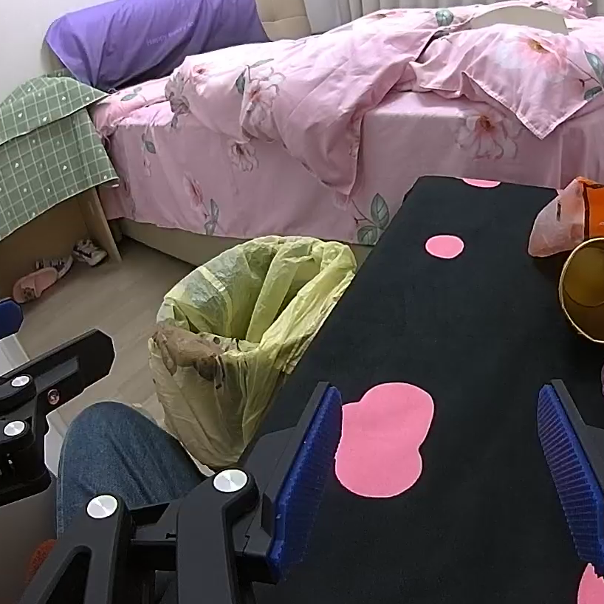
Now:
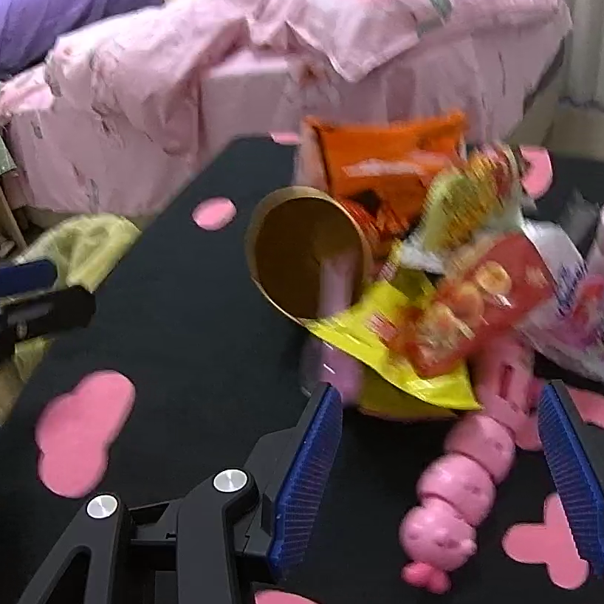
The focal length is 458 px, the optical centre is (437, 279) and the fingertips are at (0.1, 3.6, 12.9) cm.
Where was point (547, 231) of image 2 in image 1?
out of view
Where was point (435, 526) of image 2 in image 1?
out of view
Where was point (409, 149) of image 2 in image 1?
out of view
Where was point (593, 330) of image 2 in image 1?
out of view
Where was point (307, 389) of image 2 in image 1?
out of view
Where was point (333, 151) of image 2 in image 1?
[594, 206]
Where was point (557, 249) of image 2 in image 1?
out of view
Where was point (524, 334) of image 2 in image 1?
out of view
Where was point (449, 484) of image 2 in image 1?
out of view
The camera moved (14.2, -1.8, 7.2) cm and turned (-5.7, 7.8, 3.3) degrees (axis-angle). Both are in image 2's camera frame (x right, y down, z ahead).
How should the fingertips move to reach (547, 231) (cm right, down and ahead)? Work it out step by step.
Same point in image 1: out of view, so can't triangulate
Depth by eye ≈ 21.2 cm
Right of the camera = (x - centre x) · depth / focal length = (547 - 437) · 21.2 / 458 = 5.1 cm
Down from the camera = (y - centre y) · depth / focal length = (231 - 279) · 21.2 / 458 = -2.2 cm
From the fingertips = (right, down, depth) - fingertips = (5.1, -2.2, 21.2) - (0.1, 3.6, 12.9) = (5.0, -5.8, 8.3) cm
Would the fingertips close on that exact spot? no
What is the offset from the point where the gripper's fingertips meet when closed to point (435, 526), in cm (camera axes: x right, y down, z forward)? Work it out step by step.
Same point in image 1: out of view, so can't triangulate
Depth by eye ≈ 16.5 cm
Right of the camera ≈ -0.1 cm
Down from the camera ≈ 9.9 cm
From the fingertips = (right, down, depth) - fingertips = (-0.1, 9.9, 16.5) - (0.1, 3.6, 12.9) = (-0.2, 6.3, 3.6) cm
Would the fingertips close on that exact spot? no
